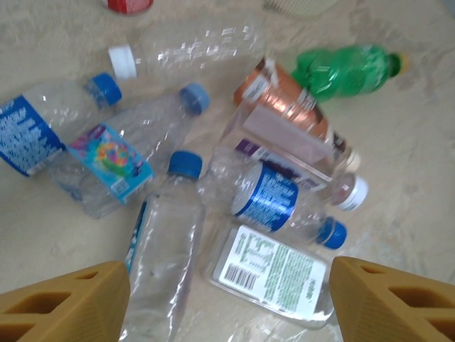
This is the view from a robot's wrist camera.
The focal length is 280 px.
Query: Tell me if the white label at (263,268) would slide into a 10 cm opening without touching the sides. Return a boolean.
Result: true
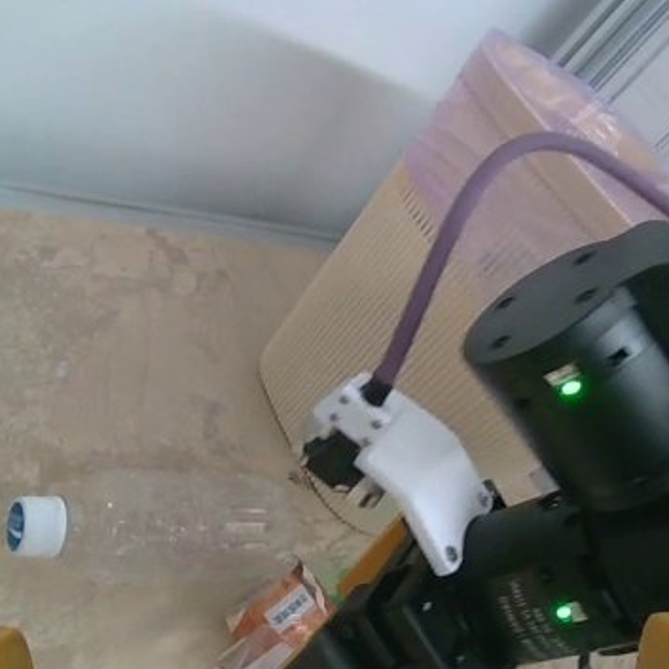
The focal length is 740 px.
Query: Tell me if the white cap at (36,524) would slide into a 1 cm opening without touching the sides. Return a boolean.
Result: false
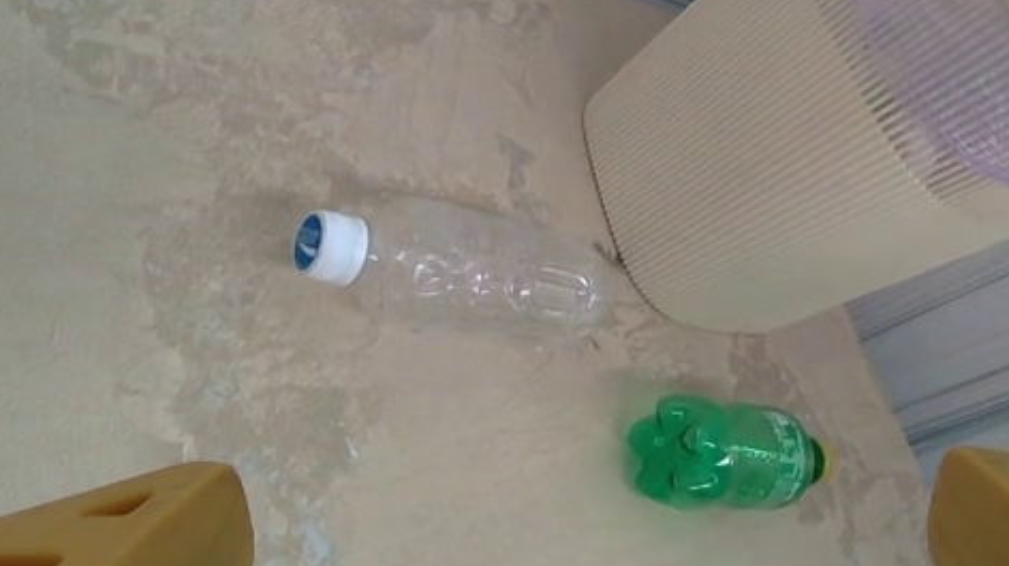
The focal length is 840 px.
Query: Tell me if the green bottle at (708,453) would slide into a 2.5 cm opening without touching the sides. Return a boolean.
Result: false
